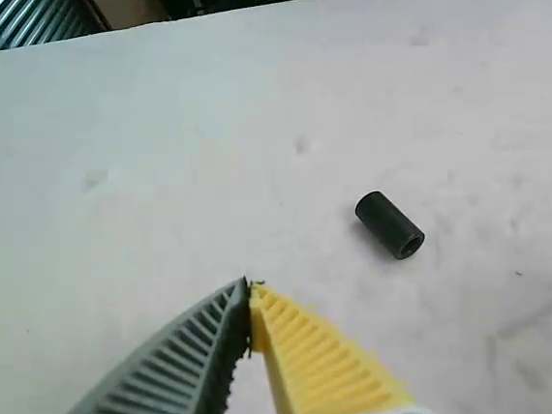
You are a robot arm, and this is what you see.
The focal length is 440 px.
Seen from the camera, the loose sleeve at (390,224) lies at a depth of 21 cm.
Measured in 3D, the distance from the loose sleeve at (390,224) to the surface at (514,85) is 15 cm.
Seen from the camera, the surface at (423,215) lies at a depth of 23 cm.
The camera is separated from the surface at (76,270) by 25 cm.
